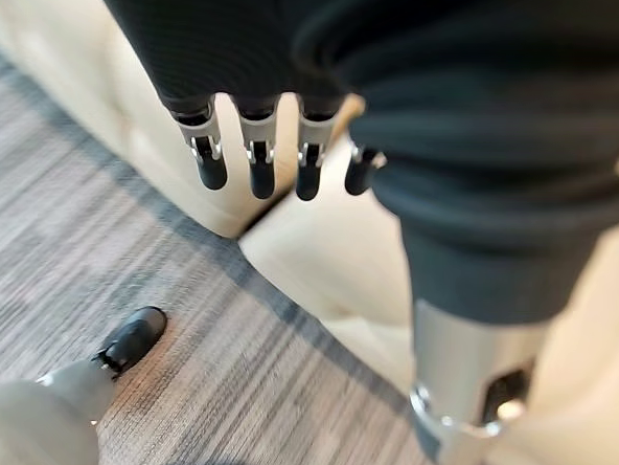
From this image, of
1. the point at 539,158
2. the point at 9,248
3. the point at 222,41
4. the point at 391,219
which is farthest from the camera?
the point at 9,248

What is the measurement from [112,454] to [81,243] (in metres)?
0.360

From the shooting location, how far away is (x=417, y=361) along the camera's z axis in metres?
0.091

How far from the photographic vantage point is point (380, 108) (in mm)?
60

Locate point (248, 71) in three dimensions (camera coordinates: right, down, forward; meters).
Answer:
(-0.014, -0.037, 0.077)

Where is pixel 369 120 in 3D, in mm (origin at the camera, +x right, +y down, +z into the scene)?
(11, -21, 63)

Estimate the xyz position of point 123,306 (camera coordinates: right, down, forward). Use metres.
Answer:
(-0.331, 0.132, 0.582)

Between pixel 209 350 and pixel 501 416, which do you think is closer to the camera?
pixel 501 416

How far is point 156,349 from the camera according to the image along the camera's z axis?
58.0 cm

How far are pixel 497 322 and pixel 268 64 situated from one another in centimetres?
7.3

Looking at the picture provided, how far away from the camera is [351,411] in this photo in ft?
2.142

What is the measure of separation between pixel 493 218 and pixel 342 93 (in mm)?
45

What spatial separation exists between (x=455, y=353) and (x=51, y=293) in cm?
67.8

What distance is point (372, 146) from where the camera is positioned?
66 mm

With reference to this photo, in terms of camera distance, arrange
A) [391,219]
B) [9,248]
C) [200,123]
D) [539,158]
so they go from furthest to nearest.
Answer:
[9,248] → [391,219] → [200,123] → [539,158]

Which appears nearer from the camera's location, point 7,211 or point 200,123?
point 200,123

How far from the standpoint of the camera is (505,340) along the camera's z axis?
68mm

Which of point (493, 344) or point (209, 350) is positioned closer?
point (493, 344)

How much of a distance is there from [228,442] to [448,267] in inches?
25.81

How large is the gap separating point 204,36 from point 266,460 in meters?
0.696

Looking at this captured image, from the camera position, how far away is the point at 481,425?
9.0 cm

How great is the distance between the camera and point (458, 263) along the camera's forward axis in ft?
0.205

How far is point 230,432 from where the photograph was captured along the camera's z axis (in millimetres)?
580
